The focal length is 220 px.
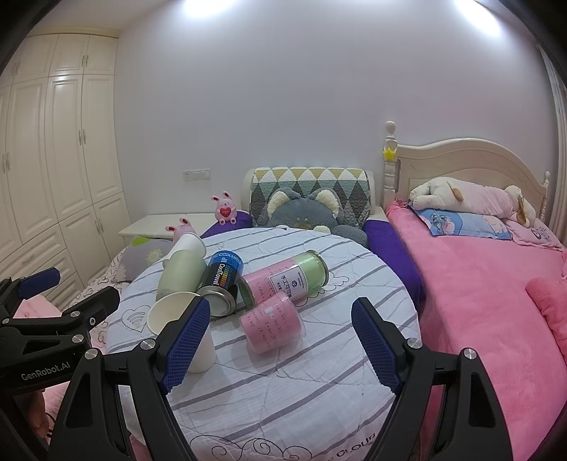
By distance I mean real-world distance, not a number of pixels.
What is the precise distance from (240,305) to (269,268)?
7.8cm

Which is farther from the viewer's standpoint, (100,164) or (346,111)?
(100,164)

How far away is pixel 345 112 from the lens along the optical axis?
1.033m

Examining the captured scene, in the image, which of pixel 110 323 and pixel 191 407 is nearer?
pixel 191 407

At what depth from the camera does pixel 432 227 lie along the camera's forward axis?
82.6 cm

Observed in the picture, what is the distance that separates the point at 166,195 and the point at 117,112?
1.001 metres

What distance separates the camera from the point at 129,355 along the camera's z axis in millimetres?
62

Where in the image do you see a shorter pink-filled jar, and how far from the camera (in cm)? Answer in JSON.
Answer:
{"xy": [273, 325], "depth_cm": 23.9}

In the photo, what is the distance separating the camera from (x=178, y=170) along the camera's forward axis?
1.441 m

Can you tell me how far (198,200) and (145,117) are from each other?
860 millimetres

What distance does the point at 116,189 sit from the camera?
1.574 m

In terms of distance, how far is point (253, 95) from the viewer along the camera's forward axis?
3.594 feet

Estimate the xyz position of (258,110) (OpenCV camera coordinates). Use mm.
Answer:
(-123, -791, 1136)

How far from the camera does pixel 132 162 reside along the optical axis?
1495 millimetres

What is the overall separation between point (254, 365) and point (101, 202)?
2.005 meters

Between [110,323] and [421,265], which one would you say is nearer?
[110,323]

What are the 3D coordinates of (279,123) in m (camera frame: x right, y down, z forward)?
(-0.001, -0.703, 1.150)

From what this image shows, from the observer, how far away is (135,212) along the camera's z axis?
173.1 centimetres
